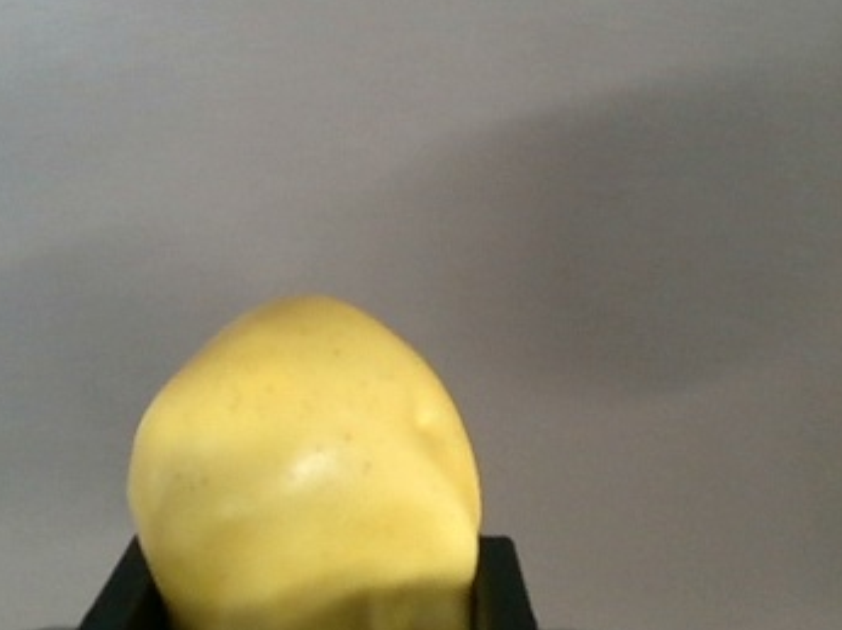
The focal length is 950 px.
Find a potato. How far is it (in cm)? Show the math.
Position in the image: (305, 550)
Opposite edges: (171, 615), (479, 526)
Size in pixels = √((479 - 171)² + (615 - 526)²) = 321 px
Actual size ≈ 4.9 cm
Depth = focal length × actual size / size in pixels = 950 × 4.9 / 321 = 14.5 cm
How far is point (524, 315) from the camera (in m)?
0.29
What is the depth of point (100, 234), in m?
0.28
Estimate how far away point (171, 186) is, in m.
0.28
